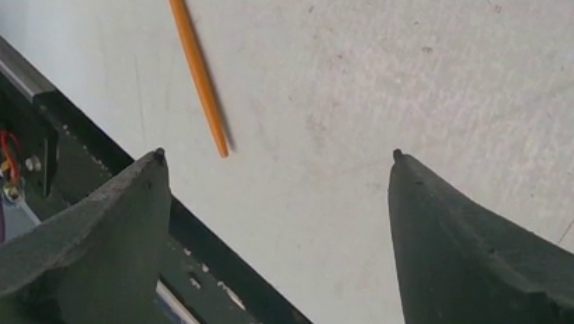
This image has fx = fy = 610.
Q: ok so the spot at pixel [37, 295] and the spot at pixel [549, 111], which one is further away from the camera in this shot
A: The spot at pixel [549, 111] is more distant.
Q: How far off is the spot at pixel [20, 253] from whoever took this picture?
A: Roughly 0.087 meters from the viewpoint.
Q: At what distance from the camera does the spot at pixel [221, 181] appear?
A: Roughly 0.353 meters from the viewpoint.
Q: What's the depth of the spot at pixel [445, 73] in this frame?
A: The depth is 0.233 meters.
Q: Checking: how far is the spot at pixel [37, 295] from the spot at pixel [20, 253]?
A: ~0.018 meters
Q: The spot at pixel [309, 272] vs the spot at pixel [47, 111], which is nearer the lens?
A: The spot at pixel [309, 272] is closest.
